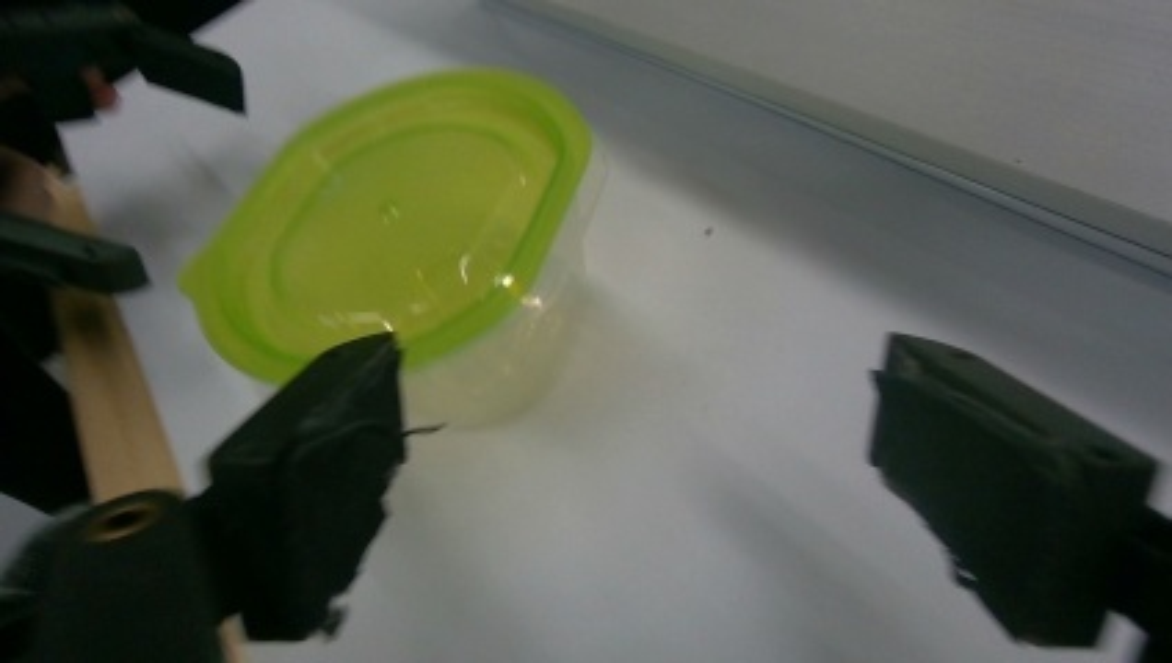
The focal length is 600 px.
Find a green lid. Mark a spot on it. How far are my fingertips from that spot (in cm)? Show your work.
Where the fingertips would meet: pixel (632, 366), depth ≈ 11.2 cm
Green lid: pixel (388, 233), depth ≈ 15.2 cm
Ahead = object depth - fingertip depth = 15.2 - 11.2 = 4.0 cm
Right of the fingertips ≈ -5.9 cm
Down from the fingertips ≈ -3.1 cm
Total distance = √(ahead² + right² + down²) = √(4.0² + (-5.9)² + (-3.1)²) = 7.8 cm
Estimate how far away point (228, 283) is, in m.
0.151
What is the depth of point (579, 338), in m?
0.191
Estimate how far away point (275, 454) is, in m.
0.062
